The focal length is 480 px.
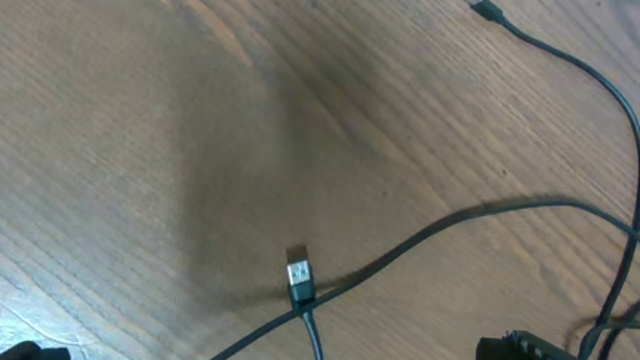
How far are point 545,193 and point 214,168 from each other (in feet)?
0.779

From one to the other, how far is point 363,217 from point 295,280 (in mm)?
60

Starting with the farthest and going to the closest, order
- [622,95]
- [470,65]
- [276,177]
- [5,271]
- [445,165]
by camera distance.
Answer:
[622,95], [470,65], [445,165], [276,177], [5,271]

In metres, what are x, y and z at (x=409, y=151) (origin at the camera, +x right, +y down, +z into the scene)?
(0.058, -0.018, 0.327)

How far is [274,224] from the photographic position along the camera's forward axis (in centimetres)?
28.7

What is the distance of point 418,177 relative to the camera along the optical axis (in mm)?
326

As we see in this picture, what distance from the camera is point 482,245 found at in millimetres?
334

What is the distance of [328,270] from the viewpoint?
294mm

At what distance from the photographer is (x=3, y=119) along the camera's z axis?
244 millimetres

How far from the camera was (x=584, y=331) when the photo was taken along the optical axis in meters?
0.351

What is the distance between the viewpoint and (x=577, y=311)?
1.154 ft

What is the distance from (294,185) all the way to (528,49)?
215 mm

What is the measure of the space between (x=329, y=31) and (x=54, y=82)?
173 millimetres

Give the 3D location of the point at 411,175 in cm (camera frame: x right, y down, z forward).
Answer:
(5.9, -0.3, 32.4)

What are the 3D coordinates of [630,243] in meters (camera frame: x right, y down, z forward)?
(0.229, 0.048, 0.379)

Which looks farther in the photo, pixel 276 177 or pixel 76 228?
pixel 276 177

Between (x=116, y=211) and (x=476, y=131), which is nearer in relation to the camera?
(x=116, y=211)

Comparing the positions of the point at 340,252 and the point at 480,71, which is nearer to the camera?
the point at 340,252

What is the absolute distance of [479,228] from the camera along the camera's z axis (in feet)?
1.100

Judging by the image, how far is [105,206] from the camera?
0.255 m

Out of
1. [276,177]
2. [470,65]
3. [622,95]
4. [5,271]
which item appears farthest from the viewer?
[622,95]

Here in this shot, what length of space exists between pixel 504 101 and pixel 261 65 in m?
0.179

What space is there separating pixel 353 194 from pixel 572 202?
172 millimetres
